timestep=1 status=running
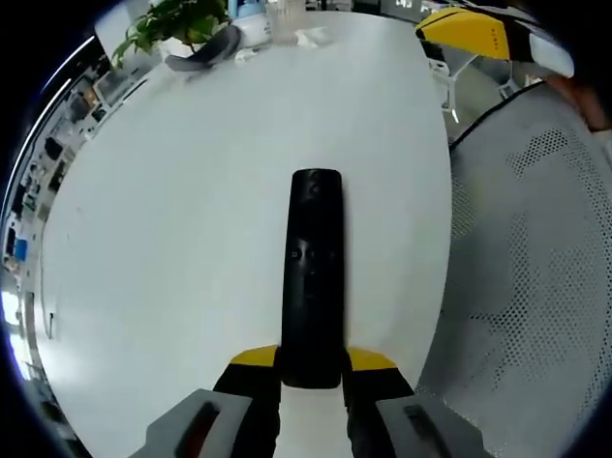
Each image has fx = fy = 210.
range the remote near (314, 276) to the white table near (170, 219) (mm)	147
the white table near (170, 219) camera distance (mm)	163
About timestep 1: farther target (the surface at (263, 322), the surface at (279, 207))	surface at (279, 207)
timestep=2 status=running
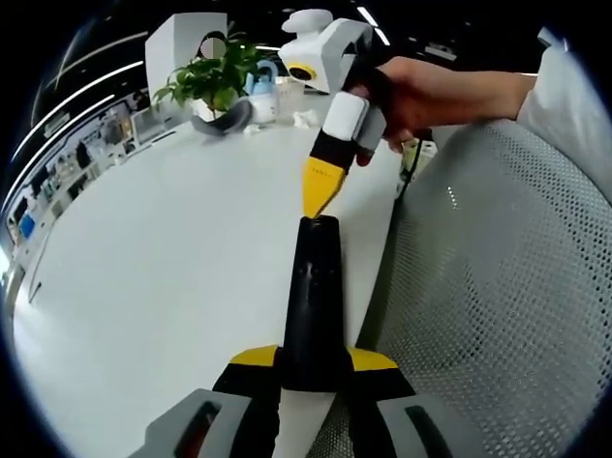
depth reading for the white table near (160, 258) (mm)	180
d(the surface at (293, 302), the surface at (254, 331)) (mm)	37
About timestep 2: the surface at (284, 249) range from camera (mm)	182
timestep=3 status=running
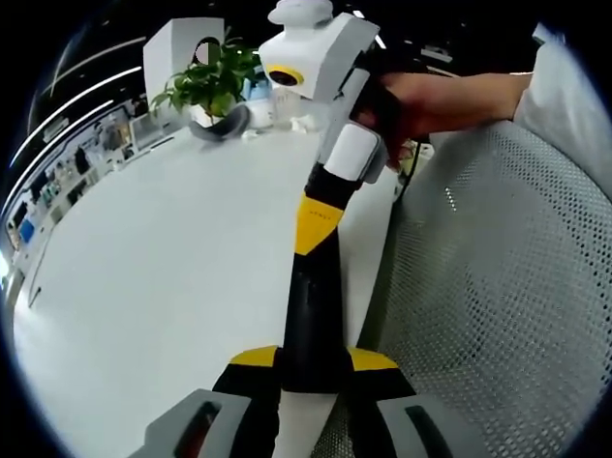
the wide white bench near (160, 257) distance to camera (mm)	186
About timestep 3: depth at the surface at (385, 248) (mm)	189
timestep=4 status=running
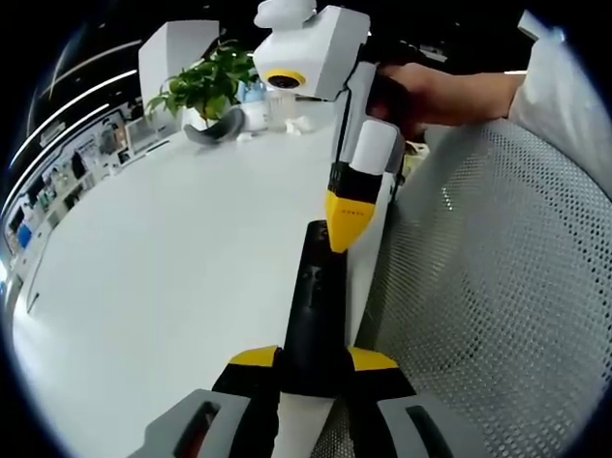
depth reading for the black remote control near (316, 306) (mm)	126
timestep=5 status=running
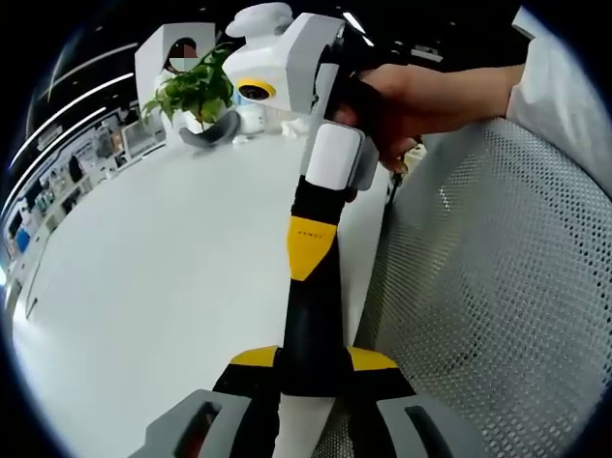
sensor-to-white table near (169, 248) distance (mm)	199
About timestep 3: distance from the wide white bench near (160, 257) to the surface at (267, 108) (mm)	491
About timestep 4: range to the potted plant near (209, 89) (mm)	428
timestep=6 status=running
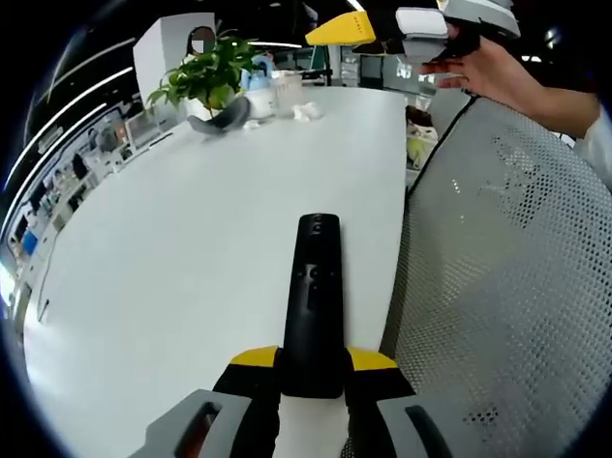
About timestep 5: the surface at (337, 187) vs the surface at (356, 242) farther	surface at (356, 242)
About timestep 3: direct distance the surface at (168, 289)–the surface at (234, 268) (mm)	71
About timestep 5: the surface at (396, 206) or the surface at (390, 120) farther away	surface at (396, 206)
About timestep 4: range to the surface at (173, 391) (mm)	86
